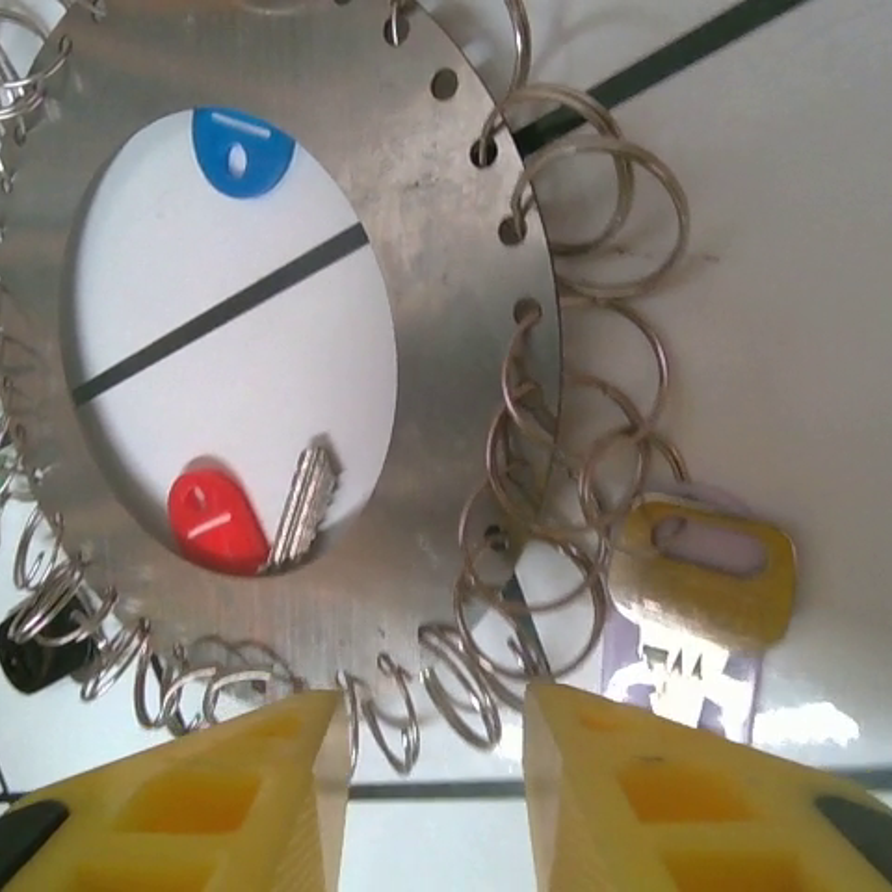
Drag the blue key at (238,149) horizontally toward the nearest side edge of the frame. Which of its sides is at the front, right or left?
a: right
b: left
b
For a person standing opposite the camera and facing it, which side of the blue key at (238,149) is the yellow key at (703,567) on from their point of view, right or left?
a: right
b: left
b
